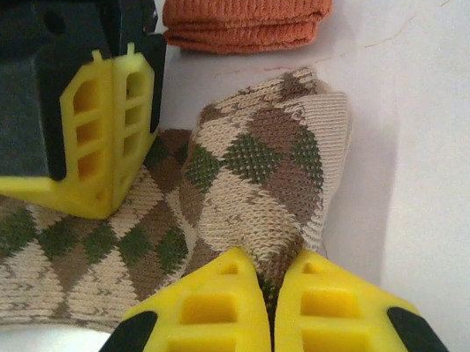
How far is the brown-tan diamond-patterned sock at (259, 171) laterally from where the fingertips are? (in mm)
The sideways correction needed to align the end effector with the brown-tan diamond-patterned sock at (259, 171) is 4 mm to the left.
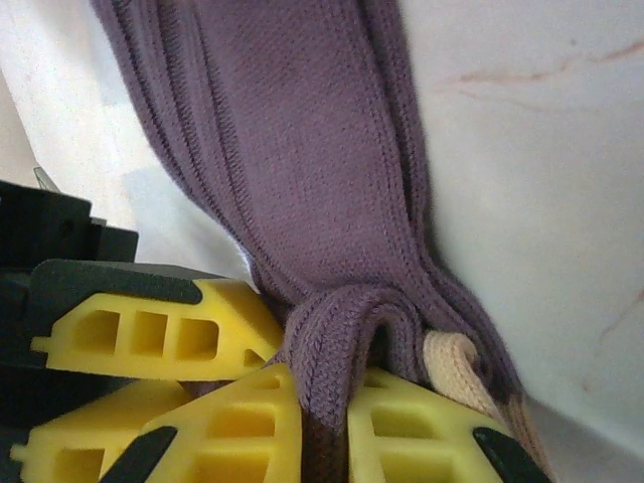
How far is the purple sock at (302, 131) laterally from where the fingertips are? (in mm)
The sideways correction needed to align the end effector with the purple sock at (302, 131) is 5 mm to the left.
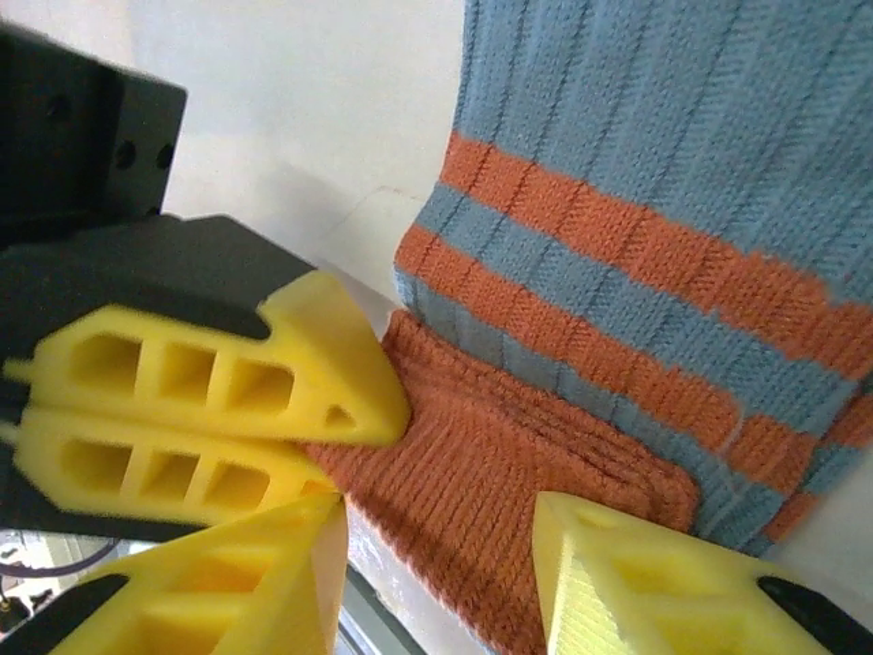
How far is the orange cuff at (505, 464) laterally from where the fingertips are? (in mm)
The sideways correction needed to align the end effector with the orange cuff at (505, 464) is 11 mm to the right.
